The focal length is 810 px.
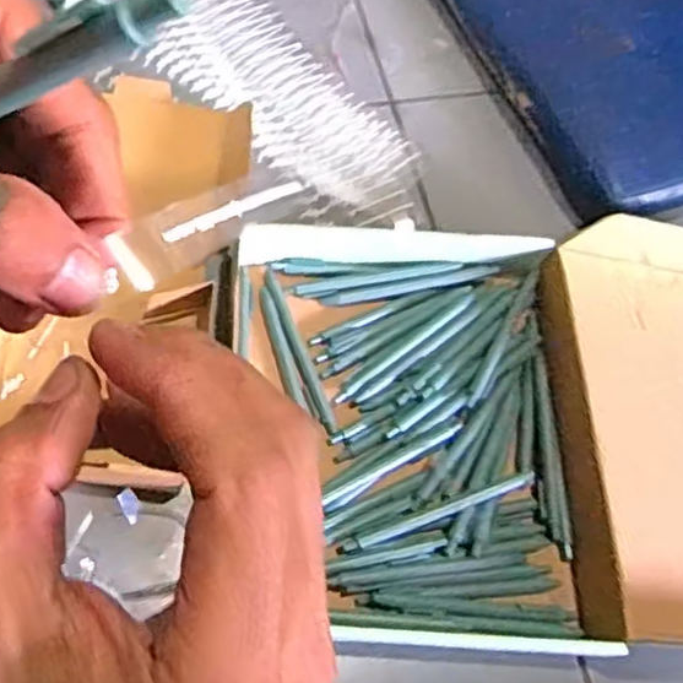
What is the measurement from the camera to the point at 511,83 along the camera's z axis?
2.600ft

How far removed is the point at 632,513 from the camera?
615 mm

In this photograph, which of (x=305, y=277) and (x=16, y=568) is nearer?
(x=16, y=568)

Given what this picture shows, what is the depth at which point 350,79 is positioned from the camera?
2.550ft

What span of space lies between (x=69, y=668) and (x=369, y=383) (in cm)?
48.7

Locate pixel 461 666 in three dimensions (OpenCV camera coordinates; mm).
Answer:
(75, 226, 597)

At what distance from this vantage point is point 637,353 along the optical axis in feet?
2.216

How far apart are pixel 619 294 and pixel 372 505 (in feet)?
0.835

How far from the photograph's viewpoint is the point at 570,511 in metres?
0.619

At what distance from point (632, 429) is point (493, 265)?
15.7cm

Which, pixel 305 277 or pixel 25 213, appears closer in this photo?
pixel 25 213

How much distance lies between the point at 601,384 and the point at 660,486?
3.14 inches

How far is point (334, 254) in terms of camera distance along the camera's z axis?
676mm

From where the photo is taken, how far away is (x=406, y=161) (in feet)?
2.442

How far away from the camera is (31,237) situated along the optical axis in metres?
0.162

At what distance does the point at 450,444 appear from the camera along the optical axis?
2.061 ft

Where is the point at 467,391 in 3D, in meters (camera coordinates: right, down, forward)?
(0.086, 0.038, 0.644)

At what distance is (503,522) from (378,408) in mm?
116

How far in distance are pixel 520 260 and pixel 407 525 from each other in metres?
0.239

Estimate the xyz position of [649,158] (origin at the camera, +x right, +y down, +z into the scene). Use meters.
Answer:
(0.243, -0.153, 0.757)
